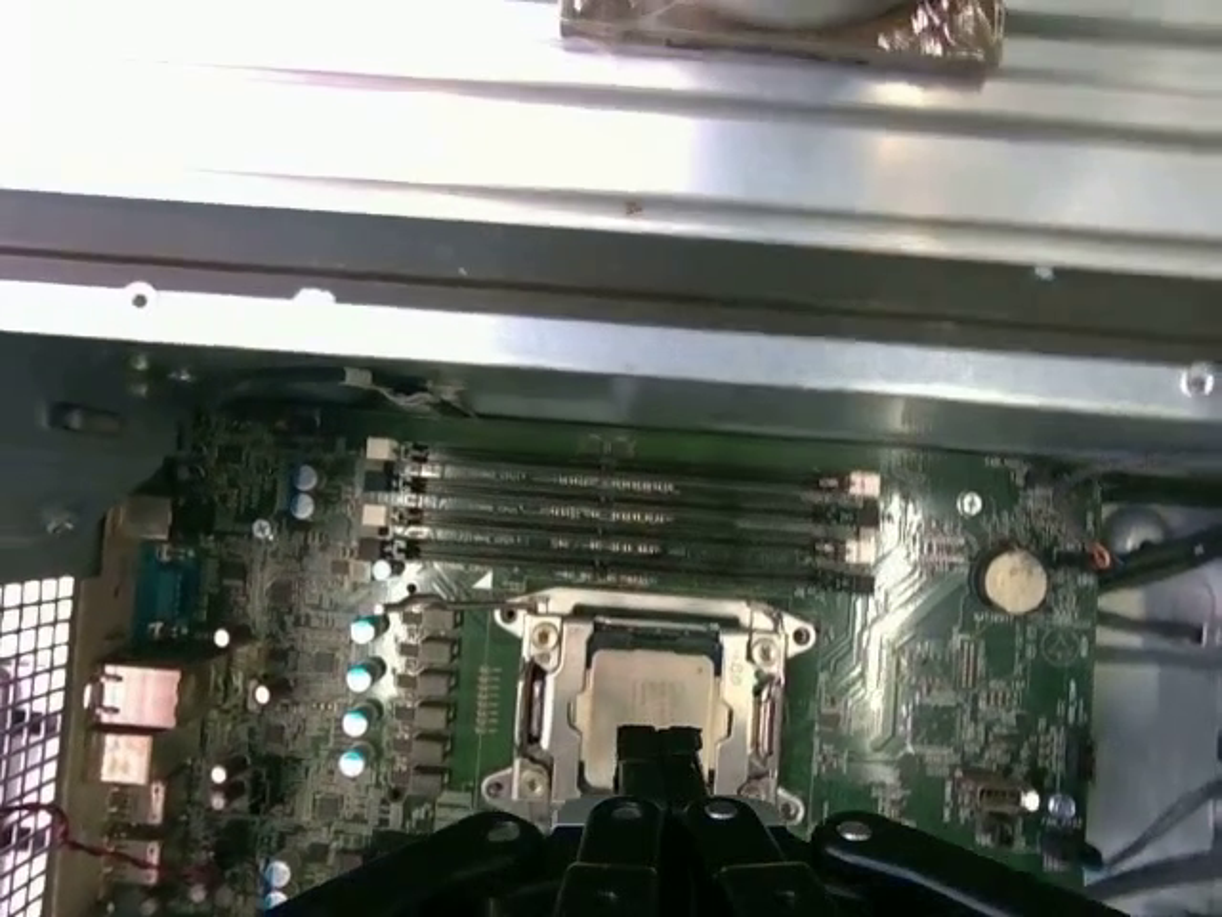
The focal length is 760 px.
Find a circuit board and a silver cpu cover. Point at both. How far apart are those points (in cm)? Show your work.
Circuit board: at (936, 711), depth ≈ 24.2 cm
Silver cpu cover: at (613, 660), depth ≈ 23.5 cm
Difference in the image plane ≈ 10.6 cm
Depth difference = 24.2 − 23.5 = 0.7 cm
Distance = √(difference in the image plane² + depth difference²) = √(10.6² + 0.7²) = 10.6 cm
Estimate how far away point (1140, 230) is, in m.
0.269
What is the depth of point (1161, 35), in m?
0.275
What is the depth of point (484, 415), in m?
0.247
